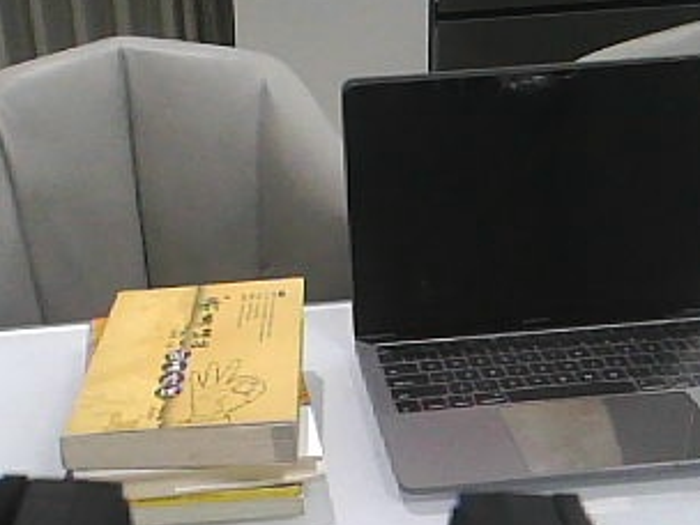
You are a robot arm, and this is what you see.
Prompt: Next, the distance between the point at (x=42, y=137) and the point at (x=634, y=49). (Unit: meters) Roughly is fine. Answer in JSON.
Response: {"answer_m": 0.62}

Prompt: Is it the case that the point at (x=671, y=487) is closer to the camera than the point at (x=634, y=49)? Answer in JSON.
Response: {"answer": true}

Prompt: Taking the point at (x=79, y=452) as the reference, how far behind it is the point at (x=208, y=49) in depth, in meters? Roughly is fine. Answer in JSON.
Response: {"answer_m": 0.57}

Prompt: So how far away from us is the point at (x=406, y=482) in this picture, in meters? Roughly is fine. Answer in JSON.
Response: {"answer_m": 0.71}

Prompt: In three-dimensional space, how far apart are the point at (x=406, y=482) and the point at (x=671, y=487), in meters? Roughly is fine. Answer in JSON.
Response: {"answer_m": 0.17}

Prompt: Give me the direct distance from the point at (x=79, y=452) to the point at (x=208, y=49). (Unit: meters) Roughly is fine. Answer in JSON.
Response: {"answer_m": 0.67}

